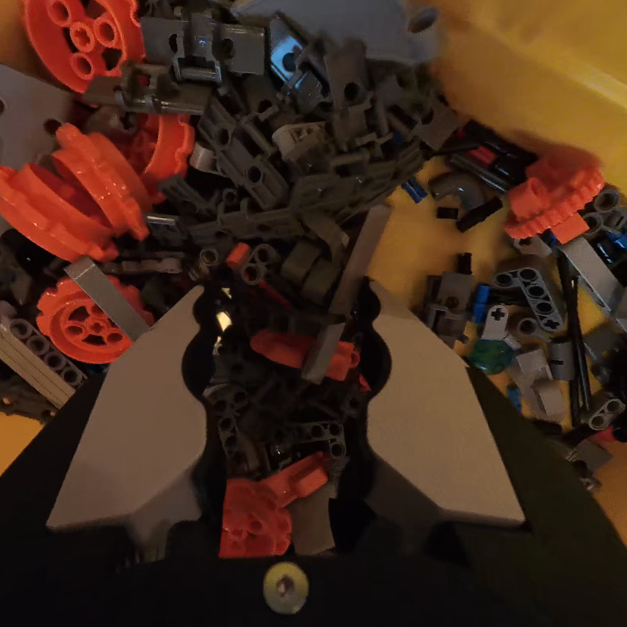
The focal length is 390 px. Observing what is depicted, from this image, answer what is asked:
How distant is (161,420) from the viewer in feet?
0.254

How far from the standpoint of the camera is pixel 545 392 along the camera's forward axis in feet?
0.516

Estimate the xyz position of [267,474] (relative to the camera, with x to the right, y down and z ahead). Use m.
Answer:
(-0.020, 0.067, 0.159)

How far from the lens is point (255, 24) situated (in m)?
0.108

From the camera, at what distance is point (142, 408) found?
0.262ft

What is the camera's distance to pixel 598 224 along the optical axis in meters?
0.137

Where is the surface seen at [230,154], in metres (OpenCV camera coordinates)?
(-0.026, -0.049, 0.119)

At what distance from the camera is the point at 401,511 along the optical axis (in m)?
0.068

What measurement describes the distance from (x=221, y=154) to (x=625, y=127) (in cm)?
10.7

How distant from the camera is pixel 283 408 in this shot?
0.151 m

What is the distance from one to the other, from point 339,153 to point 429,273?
0.064m

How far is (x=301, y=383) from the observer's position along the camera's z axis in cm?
15.1

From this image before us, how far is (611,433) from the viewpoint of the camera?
6.45 inches

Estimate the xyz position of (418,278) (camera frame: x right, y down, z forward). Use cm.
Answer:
(4.1, -1.4, 15.4)

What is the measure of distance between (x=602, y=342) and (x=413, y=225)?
0.086 metres
